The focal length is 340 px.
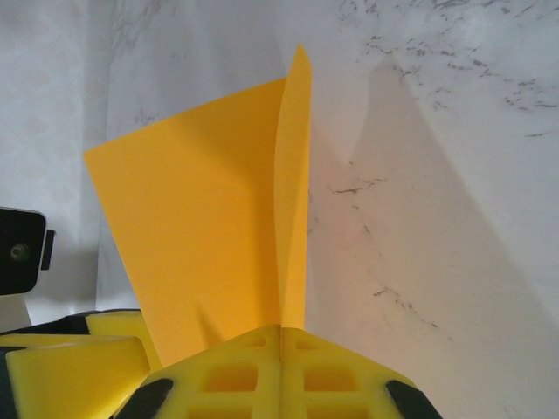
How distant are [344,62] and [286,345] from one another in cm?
11.0

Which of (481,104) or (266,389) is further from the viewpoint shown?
(481,104)

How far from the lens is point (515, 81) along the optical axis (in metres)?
0.089

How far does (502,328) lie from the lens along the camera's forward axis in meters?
0.091

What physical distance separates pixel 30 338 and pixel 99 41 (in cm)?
52.3

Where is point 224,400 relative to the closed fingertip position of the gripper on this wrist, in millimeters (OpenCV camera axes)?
(-10, -4, -35)

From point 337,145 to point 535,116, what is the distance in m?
0.067

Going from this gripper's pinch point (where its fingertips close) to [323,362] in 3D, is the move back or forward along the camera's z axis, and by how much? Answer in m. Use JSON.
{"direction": "back", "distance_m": 0.023}

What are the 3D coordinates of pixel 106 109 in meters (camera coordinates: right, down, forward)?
(-0.272, -0.162, 0.537)

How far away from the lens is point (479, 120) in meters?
0.096

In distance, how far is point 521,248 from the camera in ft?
0.288

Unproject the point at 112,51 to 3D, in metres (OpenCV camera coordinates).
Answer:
(-0.223, -0.215, 0.454)

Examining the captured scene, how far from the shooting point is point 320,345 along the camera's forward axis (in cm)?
7.8

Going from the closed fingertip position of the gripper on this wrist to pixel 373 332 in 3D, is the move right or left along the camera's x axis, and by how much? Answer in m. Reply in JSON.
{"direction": "right", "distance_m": 0.033}

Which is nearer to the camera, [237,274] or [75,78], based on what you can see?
[237,274]

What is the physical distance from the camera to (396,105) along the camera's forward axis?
11.7cm

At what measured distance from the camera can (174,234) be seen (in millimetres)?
128

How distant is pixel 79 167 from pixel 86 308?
23.9cm

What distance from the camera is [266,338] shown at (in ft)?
0.269

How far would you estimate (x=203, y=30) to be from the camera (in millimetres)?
237

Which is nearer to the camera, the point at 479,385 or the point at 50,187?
the point at 479,385

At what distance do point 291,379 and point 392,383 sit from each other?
0.018 meters

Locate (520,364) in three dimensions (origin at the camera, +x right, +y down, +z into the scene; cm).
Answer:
(6.2, 3.9, 8.8)

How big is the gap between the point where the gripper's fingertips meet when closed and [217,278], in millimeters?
44

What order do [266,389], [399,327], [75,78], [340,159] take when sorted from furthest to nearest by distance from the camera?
[75,78] > [340,159] > [399,327] > [266,389]

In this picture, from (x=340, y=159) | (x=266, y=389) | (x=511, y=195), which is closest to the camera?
(x=266, y=389)

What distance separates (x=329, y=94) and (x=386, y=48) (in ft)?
0.094
